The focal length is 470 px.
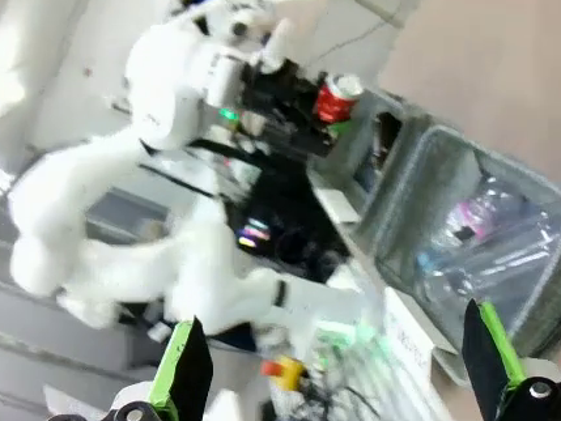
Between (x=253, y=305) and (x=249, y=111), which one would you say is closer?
(x=249, y=111)

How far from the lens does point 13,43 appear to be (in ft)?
10.432

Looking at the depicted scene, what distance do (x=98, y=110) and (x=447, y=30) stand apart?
461.2 centimetres

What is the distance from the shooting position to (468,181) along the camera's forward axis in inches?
25.04

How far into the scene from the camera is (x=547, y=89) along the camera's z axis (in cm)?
57.4

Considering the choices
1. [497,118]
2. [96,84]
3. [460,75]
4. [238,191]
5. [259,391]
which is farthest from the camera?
[96,84]

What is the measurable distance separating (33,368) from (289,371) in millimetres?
2518

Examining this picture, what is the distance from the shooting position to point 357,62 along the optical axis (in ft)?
7.520

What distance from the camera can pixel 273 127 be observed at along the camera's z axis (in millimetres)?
662

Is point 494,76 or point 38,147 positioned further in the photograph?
point 38,147

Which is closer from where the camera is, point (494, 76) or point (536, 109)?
point (536, 109)

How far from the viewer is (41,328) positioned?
10.247 ft

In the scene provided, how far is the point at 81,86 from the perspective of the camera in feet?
15.314

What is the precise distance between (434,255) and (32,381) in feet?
9.818

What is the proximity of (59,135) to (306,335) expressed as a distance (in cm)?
466.5

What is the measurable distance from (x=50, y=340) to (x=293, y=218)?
2.184m

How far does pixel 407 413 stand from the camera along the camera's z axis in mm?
777

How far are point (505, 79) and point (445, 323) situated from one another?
1.260ft

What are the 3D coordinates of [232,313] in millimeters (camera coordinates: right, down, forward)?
(-98, 205, 939)

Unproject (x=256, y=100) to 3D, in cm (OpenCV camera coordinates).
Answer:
(-3.3, -15.0, 63.8)

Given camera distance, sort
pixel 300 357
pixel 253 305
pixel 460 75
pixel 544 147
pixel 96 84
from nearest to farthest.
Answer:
1. pixel 544 147
2. pixel 460 75
3. pixel 253 305
4. pixel 300 357
5. pixel 96 84

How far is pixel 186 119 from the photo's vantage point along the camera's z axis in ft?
2.194

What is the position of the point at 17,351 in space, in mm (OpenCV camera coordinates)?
(-1817, 950, 2836)
